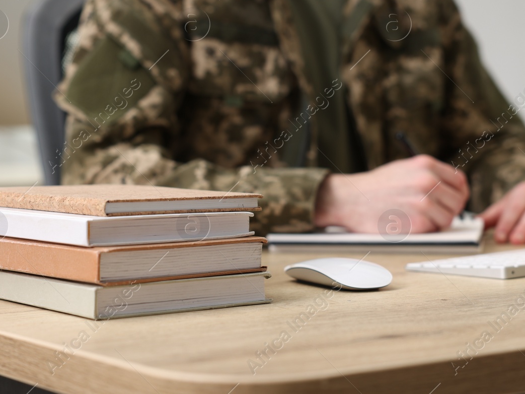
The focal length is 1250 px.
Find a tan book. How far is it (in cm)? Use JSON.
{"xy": [107, 257], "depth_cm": 93.6}
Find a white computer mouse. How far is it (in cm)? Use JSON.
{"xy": [341, 273], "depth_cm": 106.7}
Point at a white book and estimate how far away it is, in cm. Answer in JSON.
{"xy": [113, 295], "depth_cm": 94.3}
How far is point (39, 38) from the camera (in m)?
1.672
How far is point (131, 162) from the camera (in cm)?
150.3
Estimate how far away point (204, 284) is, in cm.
98.3
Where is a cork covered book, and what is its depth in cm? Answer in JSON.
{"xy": [111, 199], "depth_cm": 95.2}
